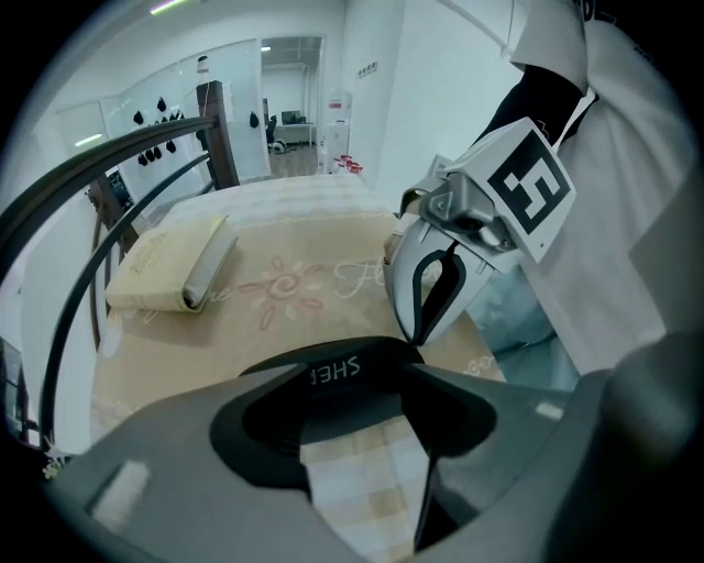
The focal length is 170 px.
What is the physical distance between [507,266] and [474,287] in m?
0.037

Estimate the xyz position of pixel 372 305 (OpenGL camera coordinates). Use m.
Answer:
(0.022, -0.025, -0.193)

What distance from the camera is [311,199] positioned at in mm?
341

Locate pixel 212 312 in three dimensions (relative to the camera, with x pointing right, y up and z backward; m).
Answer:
(-0.170, -0.035, -0.163)

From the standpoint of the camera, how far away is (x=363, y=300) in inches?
7.72

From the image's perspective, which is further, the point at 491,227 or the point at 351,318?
the point at 351,318

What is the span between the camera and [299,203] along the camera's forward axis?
1.072 ft

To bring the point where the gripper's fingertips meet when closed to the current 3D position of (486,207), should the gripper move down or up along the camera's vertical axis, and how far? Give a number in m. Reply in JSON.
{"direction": "up", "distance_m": 0.100}

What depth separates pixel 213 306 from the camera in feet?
0.553

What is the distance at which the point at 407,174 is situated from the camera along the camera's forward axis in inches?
56.04

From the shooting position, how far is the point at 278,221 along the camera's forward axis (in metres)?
0.282

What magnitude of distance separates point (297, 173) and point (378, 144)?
1886 mm

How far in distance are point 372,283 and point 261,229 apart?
0.219 metres

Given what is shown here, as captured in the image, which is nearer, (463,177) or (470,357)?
(463,177)

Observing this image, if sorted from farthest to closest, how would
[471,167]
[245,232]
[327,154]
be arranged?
[327,154]
[245,232]
[471,167]

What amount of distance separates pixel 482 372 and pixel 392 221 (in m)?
0.286

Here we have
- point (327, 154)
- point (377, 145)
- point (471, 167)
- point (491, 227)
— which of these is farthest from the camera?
point (327, 154)

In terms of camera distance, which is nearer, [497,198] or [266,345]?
[497,198]

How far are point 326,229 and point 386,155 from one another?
62.07 inches

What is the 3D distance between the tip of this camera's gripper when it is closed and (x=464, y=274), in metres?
0.105

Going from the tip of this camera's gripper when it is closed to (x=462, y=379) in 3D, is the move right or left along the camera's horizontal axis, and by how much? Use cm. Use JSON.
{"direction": "right", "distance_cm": 3.9}

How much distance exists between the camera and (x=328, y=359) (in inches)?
3.98

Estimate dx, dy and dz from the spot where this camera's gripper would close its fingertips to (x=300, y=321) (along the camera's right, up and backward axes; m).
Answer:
(-0.065, 0.013, -0.062)

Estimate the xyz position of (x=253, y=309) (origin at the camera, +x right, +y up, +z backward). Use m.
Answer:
(-0.116, -0.029, -0.174)

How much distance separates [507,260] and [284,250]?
0.885 feet

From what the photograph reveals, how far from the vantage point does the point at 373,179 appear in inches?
62.86

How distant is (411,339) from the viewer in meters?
0.142
